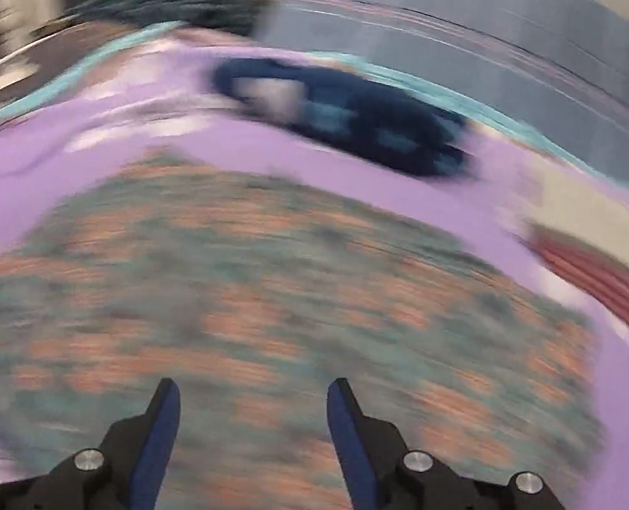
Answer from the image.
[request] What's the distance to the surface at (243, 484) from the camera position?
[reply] 0.166 m
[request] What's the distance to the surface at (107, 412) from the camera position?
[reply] 0.181 m
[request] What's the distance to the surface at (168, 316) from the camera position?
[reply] 0.235 m
